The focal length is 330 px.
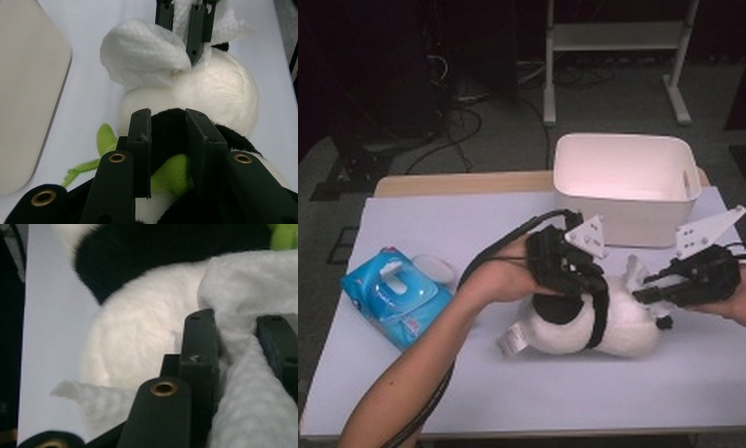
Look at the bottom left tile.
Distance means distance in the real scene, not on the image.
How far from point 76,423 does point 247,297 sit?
0.185 meters

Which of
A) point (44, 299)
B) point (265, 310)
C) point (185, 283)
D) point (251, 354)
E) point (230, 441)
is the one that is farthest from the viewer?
point (44, 299)

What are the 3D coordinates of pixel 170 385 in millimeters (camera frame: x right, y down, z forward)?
(5, 11, 74)

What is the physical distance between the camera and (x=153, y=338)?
127 millimetres

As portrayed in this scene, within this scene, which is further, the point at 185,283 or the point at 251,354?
the point at 185,283

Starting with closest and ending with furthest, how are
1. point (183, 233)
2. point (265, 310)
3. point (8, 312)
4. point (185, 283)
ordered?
point (265, 310)
point (185, 283)
point (183, 233)
point (8, 312)

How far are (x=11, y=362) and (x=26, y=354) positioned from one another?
0.115m

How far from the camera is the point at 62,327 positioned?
0.298 m

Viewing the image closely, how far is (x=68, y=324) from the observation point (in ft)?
0.975

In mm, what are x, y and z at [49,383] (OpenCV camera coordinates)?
(-76, 37, 275)

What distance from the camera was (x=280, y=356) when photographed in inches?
3.15

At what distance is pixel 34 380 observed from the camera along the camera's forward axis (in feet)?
0.913

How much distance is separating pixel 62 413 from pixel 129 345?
0.151 meters

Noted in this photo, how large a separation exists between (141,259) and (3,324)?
0.955 ft

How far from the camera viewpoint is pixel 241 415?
0.068m

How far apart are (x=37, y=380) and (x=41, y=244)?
150mm

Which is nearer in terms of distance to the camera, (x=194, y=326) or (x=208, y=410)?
(x=208, y=410)

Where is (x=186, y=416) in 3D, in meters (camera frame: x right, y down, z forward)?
(0.007, 0.015, 0.063)

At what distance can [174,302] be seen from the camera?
13.4cm

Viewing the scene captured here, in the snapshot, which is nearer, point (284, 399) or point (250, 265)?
point (284, 399)

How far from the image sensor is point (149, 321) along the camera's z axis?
13.1cm

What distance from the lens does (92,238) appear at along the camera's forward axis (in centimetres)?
17.2

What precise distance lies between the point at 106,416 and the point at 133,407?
4.9 centimetres
